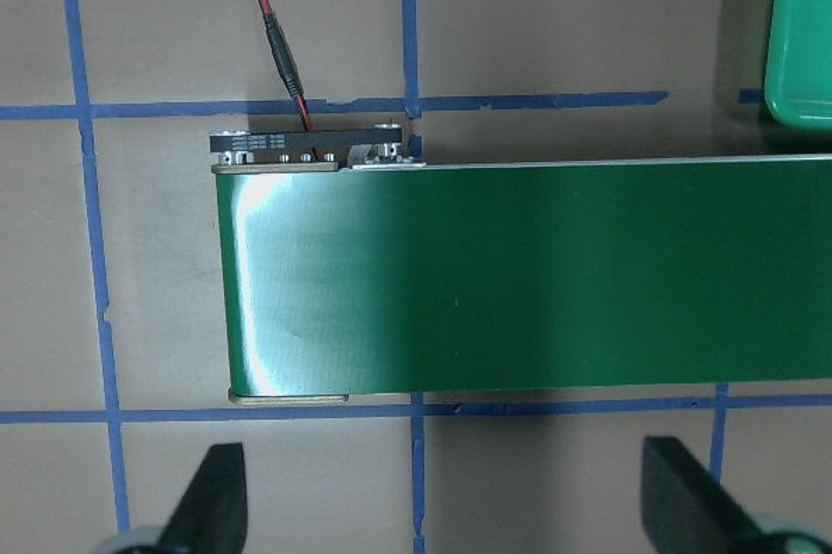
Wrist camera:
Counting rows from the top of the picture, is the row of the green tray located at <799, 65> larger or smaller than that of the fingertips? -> The row number is smaller for the green tray located at <799, 65>.
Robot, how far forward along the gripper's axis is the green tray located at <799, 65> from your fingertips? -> Estimated 12.5 inches.
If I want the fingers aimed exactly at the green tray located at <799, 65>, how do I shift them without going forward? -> I'd say 11.2 inches to the right and 5.4 inches up.
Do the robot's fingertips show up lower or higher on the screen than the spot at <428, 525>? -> In the photo, the robot's fingertips appear higher than the spot at <428, 525>.
